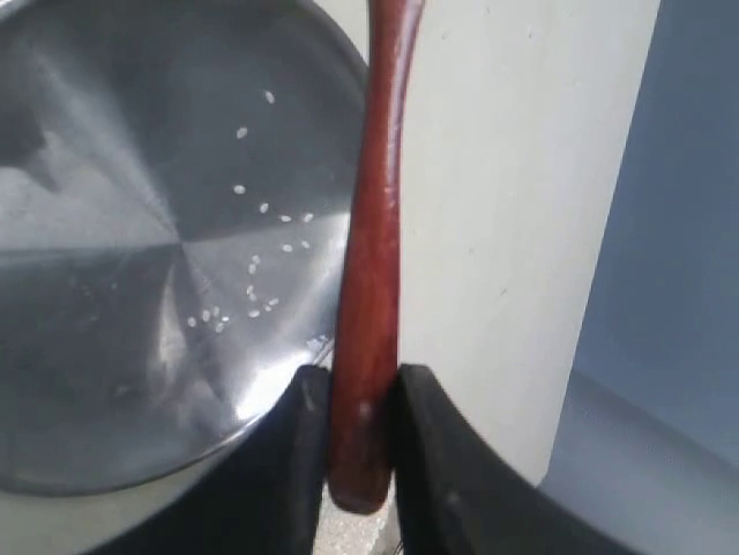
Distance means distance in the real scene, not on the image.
distance from the spot at pixel column 350, row 376 to the spot at pixel column 53, row 217: 0.13m
distance from the spot at pixel column 265, row 281 to the spot at pixel column 311, row 128: 0.07m
distance from the spot at pixel column 137, row 414 to the spot at pixel column 262, row 437: 0.17m
the spot at pixel column 137, row 414 camera distance: 0.24m
farther target (the spot at pixel column 311, row 128, the spot at pixel column 262, row 437): the spot at pixel column 311, row 128
camera-to-spot at pixel column 265, row 281 distance: 0.26m
the spot at pixel column 53, row 217 depth estimate: 0.18m
lens-to-spot at pixel column 240, row 104 distance: 0.21m
